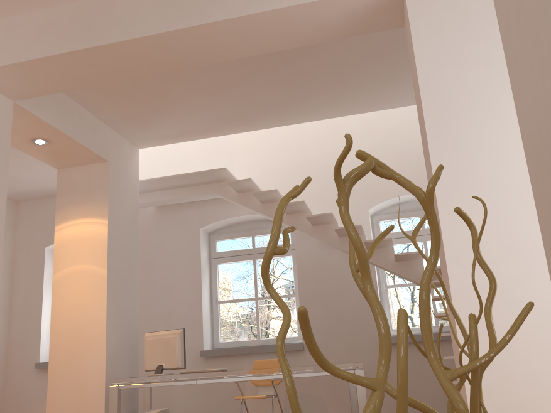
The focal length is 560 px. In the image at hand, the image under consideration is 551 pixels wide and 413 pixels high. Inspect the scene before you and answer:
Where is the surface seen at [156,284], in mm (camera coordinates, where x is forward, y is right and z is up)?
(7584, -1626, -1056)

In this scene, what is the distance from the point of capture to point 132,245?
627 centimetres

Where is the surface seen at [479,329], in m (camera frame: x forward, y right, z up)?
(2.84, 1.03, -0.63)

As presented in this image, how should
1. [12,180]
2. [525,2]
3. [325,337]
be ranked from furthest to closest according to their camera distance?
1. [12,180]
2. [325,337]
3. [525,2]

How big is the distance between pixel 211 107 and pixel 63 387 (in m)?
3.17

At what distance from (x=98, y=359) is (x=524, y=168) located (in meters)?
4.28

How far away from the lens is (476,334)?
79cm

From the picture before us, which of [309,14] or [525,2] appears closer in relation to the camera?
[525,2]

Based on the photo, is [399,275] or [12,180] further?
[12,180]

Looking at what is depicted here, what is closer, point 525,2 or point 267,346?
point 525,2

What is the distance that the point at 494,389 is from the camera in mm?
2755

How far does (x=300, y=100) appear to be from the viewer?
5.79m

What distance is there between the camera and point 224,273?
9609mm

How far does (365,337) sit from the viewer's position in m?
6.77

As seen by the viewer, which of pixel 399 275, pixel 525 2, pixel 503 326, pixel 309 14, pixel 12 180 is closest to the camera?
pixel 525 2

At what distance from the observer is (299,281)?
23.4ft

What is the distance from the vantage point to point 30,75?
4.18 m

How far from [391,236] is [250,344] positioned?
2.35 m

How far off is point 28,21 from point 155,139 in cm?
254

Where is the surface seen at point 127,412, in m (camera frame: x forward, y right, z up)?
(5.73, -1.52, -2.12)

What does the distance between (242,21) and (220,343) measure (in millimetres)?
4926

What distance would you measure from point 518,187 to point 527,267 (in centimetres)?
43

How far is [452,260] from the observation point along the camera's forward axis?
2.95m
